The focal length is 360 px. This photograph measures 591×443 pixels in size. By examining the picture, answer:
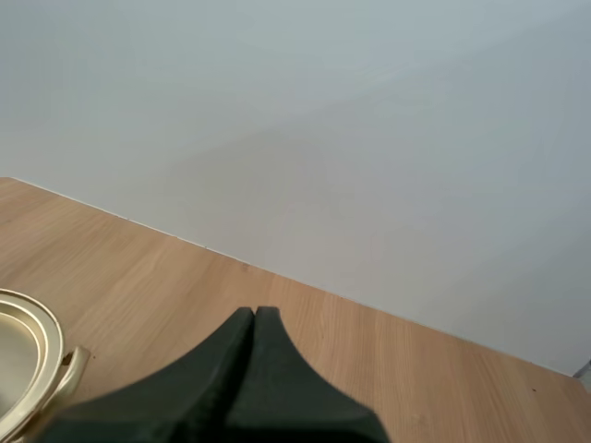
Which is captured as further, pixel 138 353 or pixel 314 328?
pixel 314 328

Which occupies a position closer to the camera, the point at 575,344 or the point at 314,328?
the point at 314,328

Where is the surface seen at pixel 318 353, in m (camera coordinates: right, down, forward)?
(0.026, 0.163, 0.451)

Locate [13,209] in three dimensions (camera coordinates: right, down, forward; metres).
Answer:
(-0.414, -0.022, 0.516)

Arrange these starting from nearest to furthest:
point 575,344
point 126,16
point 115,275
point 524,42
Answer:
1. point 524,42
2. point 126,16
3. point 115,275
4. point 575,344

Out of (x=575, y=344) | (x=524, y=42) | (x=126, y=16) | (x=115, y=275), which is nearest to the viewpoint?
(x=524, y=42)

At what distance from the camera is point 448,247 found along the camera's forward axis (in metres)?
0.484

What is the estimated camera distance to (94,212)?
560 mm

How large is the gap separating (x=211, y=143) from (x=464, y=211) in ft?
1.124

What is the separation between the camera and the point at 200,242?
22.11 inches

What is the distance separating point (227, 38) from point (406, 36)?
0.200 m

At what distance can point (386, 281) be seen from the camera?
53.0 cm

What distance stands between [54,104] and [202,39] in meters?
0.246

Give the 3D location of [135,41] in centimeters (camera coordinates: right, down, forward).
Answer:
(-19.8, -22.4, 43.1)

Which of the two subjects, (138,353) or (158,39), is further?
(158,39)

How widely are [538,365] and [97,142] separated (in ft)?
2.435

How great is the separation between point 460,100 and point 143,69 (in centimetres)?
38.2

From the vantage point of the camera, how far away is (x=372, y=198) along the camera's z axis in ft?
1.547

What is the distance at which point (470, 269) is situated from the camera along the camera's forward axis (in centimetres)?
49.3

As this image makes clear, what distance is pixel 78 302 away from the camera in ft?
1.370

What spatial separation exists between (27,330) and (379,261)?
41.0 centimetres

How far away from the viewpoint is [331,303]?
0.538 meters

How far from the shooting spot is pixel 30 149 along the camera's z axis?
21.28 inches
